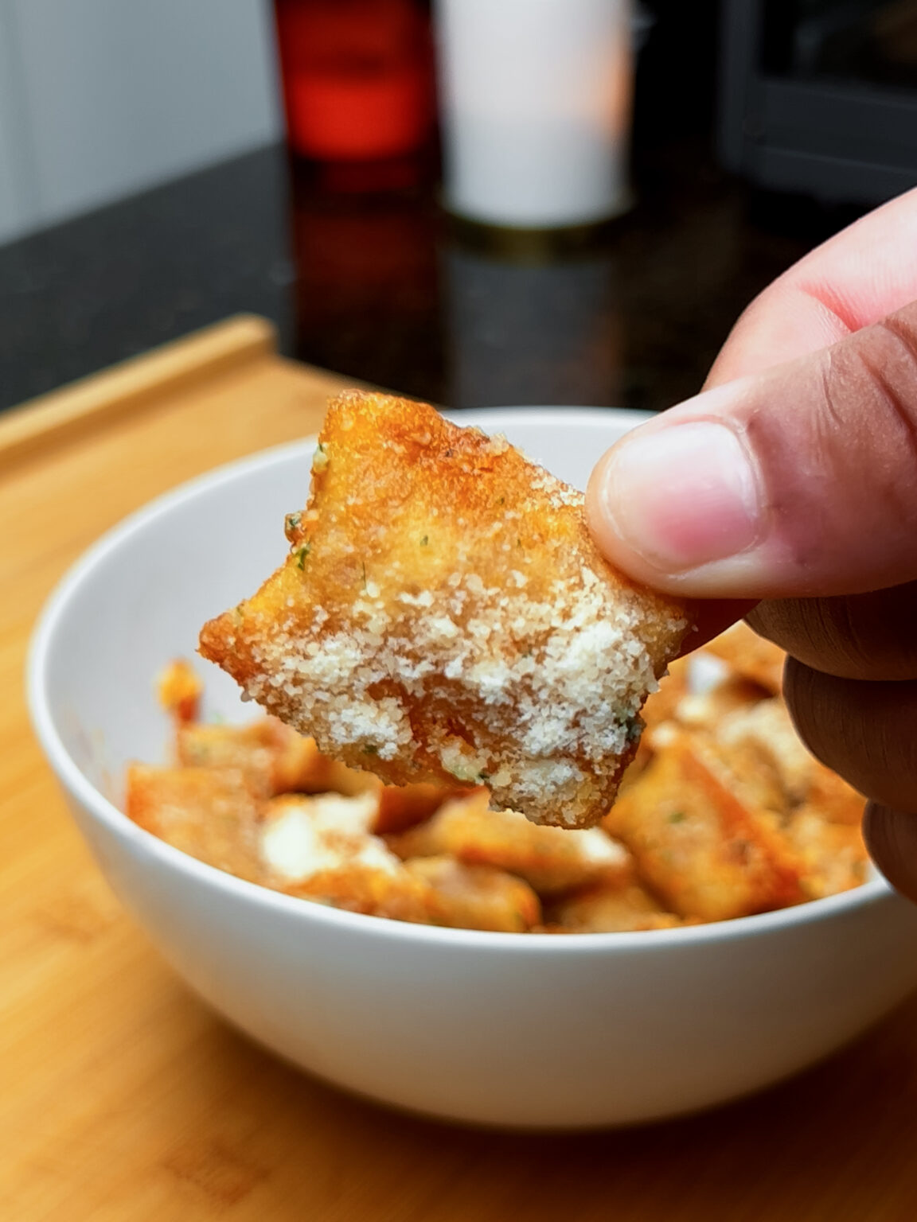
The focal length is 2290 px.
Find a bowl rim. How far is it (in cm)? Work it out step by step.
Pixel: (313, 908)
Endpoints: (44, 609), (876, 902)
Apparent size = sqrt((876 - 44)**2 + (902 - 609)**2) = 882 px
Real size ~ 14.3 cm
Distance = focal length * real size / apparent size = 2290 * 14.3 / 882 = 37.1 cm
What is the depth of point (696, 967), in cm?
35.2
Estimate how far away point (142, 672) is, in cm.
48.6
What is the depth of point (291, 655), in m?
0.33
